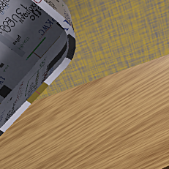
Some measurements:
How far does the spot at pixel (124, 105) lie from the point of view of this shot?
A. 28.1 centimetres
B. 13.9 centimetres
A

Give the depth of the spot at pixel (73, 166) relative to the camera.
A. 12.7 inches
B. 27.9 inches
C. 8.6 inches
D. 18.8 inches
A

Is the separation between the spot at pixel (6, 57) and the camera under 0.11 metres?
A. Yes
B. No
B

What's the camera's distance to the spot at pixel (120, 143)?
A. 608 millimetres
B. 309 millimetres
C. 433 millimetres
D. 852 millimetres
B

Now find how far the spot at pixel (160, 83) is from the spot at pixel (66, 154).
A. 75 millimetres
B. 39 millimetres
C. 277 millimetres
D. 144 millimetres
D

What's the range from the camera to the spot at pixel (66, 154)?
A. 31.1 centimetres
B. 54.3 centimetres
A

